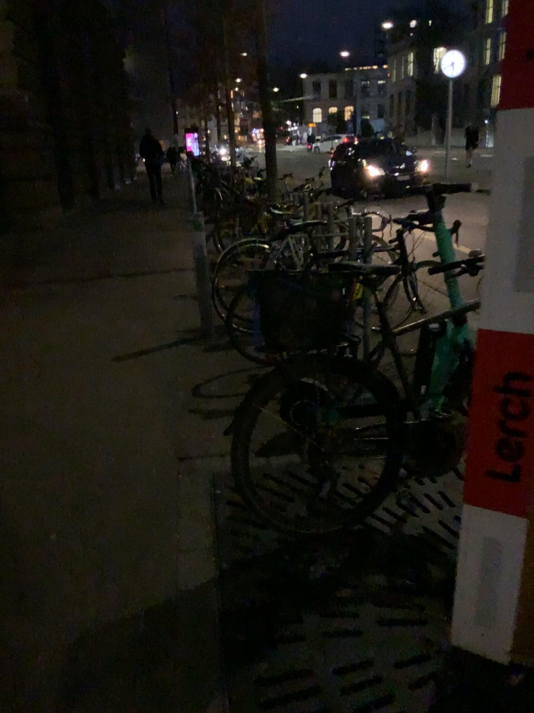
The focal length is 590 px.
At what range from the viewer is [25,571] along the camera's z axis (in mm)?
2086

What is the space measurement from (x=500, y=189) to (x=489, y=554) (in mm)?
986

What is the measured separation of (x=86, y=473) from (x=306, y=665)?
4.67 feet

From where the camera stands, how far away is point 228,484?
8.58 ft

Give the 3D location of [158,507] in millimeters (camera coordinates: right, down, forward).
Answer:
(-451, 664, 2473)

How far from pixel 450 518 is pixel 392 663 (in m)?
0.79

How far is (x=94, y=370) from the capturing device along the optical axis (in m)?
3.96

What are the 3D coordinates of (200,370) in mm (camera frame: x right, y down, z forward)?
(-436, 144, 3916)

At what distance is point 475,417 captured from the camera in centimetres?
155

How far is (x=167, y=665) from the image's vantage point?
5.61 ft

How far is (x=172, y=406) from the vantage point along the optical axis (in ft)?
11.1

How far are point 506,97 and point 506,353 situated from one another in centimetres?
59

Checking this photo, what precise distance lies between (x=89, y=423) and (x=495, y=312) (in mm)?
2389

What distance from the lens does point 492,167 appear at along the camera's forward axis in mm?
1339

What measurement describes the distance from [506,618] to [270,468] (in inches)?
46.3

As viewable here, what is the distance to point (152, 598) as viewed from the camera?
197 cm

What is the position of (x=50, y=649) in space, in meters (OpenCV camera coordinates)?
(-0.65, 0.90, 1.77)

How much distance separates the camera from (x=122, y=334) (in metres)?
4.62
